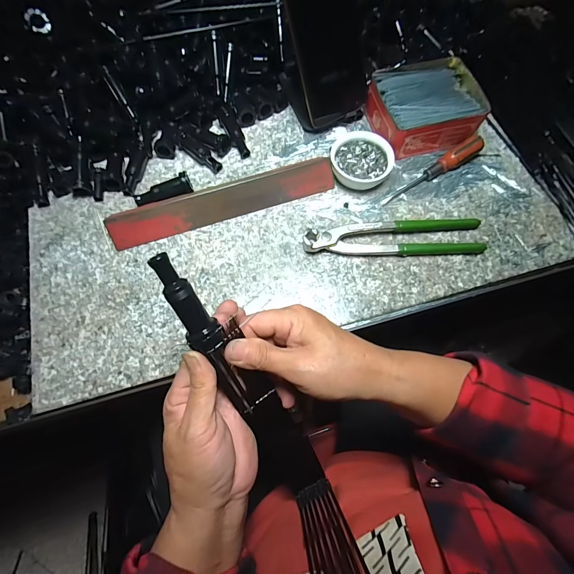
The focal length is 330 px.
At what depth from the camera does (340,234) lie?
1.180 ft

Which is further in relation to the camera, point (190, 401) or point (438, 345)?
point (438, 345)

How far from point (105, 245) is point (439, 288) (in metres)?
0.374

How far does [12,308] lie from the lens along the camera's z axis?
0.348 m

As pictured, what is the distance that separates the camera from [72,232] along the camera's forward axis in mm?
375

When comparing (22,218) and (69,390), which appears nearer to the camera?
(69,390)

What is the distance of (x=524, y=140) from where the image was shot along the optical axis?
412 millimetres

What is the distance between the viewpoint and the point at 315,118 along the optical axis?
0.404 metres

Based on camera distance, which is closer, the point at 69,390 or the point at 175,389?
the point at 175,389

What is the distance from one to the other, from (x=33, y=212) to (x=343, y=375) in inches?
15.84

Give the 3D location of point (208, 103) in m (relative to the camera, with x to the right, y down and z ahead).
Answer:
(-0.100, -0.231, 0.412)

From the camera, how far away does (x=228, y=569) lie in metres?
0.237

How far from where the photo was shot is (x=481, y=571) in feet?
0.593

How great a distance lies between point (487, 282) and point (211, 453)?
1.063 ft

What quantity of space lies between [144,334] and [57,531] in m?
1.065

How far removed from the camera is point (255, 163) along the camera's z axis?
0.412 meters

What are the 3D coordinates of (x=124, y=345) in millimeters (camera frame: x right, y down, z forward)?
(-163, 59, 328)

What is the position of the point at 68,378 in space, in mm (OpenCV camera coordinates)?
(-212, 88, 316)

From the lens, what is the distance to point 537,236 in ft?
1.241

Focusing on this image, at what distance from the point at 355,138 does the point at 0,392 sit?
1.587 ft

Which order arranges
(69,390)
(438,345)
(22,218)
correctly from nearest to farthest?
1. (69,390)
2. (22,218)
3. (438,345)

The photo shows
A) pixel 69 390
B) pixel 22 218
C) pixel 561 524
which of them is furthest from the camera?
pixel 22 218

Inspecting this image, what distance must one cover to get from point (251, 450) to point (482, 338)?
74.1 centimetres
